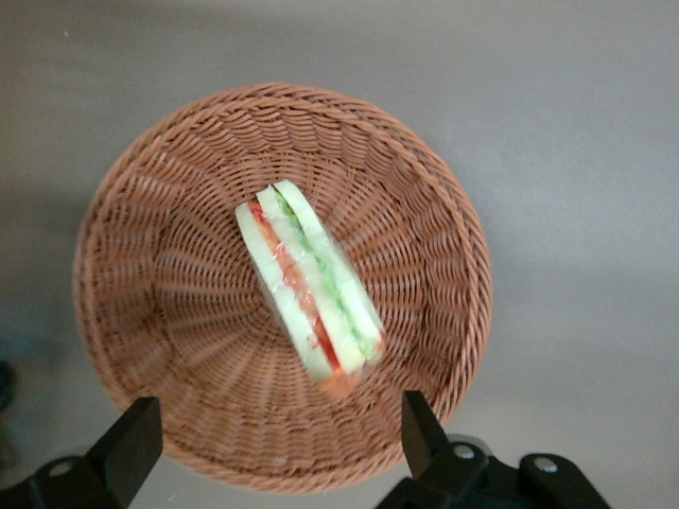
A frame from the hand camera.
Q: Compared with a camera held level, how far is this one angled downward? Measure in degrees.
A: 82°.
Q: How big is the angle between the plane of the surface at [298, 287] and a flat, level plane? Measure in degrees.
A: 41°.
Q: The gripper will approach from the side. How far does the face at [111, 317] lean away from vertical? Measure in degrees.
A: 30°.
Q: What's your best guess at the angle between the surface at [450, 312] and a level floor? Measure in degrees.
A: 65°.
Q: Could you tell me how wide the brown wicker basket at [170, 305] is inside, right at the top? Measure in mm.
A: 275 mm.
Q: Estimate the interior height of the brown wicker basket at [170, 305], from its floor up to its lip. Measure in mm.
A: 45 mm.
